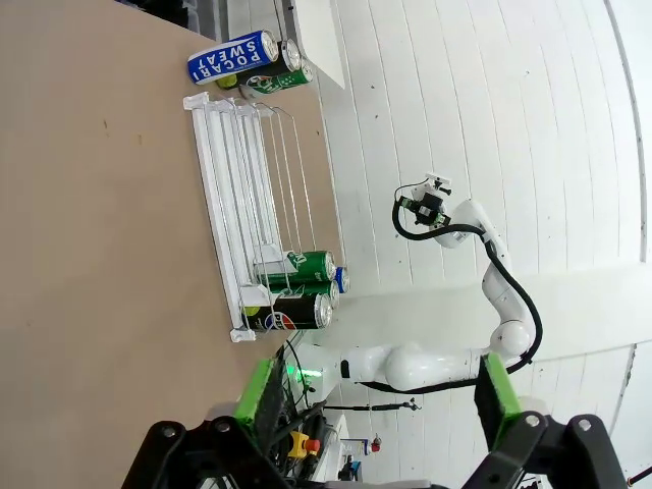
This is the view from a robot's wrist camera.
In this image, the depth of point (366,168) is roughly 2.02 metres.
Point (559,35) appears at a camera distance of 1.51 metres.
The distance of point (561,214) from point (366,168) is about 1.14 metres.
Point (294,90) and point (28,335) are 0.84 metres apart.
Taking point (153,328) as the reference, point (400,97) is farther away by 1.46 metres.
How much farther point (294,90) is than point (28,335) from the camera: 0.66 metres.
